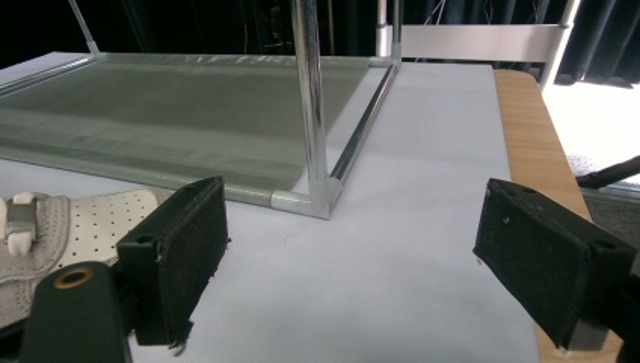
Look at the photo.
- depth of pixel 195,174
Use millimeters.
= 225
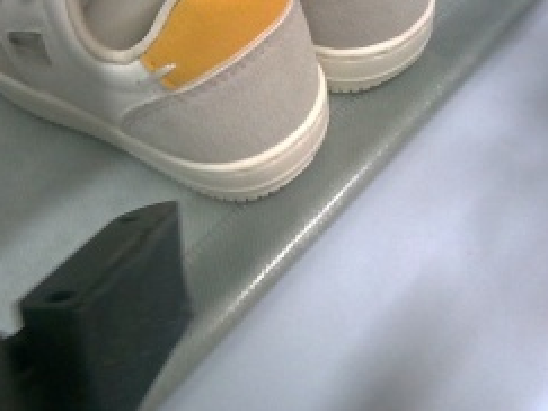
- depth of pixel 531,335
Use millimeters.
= 137
